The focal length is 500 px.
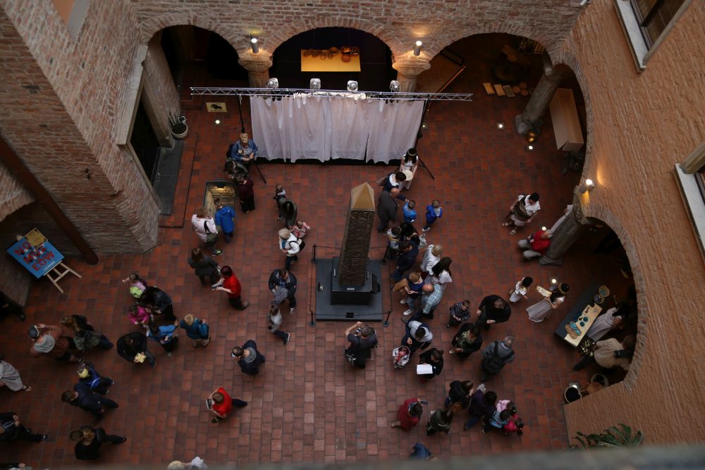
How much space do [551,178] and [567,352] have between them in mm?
4823

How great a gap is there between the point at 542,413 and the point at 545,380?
0.73 m

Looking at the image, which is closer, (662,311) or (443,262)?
(662,311)

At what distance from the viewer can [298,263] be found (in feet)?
38.3

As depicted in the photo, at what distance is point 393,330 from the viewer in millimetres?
10977

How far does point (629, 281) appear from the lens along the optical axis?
11.8 meters

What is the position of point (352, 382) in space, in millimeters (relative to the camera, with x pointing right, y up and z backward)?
(7, -3047, -10375)

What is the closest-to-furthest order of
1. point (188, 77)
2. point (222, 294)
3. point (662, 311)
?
point (662, 311), point (222, 294), point (188, 77)

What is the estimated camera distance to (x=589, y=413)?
945 cm

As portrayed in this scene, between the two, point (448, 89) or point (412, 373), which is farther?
point (448, 89)

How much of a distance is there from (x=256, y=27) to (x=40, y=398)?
29.5 feet

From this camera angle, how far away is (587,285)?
11.8 m

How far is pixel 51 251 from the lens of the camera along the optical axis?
10539 mm

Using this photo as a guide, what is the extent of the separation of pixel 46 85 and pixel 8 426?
5.72 m

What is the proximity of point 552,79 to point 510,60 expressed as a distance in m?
2.28

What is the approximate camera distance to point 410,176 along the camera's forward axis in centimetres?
1212

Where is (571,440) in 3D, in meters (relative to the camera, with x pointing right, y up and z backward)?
(4.32, -4.06, -9.90)

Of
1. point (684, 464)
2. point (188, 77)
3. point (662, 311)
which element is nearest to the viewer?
point (684, 464)

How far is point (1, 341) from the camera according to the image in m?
10.3

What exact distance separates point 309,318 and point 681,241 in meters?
7.05

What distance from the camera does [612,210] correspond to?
9500mm

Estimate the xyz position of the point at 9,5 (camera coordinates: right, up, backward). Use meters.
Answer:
(-4.40, 2.94, -6.44)

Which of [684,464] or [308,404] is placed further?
[308,404]
